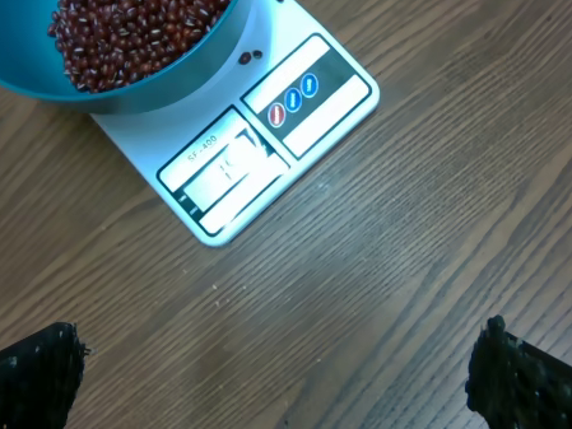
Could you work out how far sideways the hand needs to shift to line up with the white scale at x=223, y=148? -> It comes to 3.8 centimetres to the left.
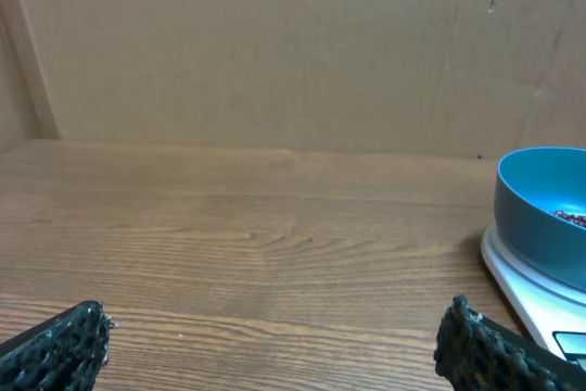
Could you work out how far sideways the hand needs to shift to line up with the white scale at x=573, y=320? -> It comes to 22.8 centimetres to the right.
